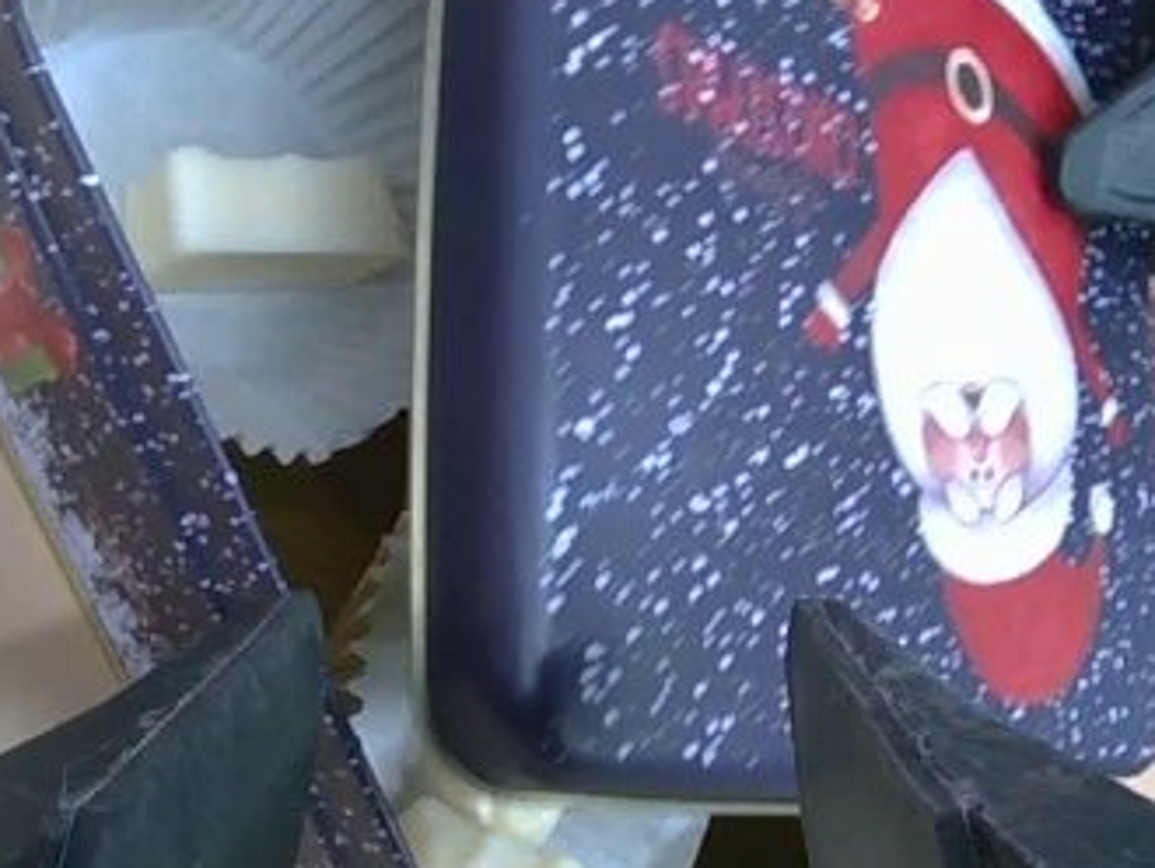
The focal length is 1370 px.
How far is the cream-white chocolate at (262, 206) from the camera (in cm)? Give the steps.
True size ≈ 1.8 cm
Endpoints: (262, 159), (262, 288)
Apparent size = 288 - 159 = 129 px
Distance from the camera = focal length × true size / apparent size = 1370 × 1.8 / 129 = 19.1 cm
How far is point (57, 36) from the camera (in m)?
0.164
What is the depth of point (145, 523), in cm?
16.0
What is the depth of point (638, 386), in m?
0.169
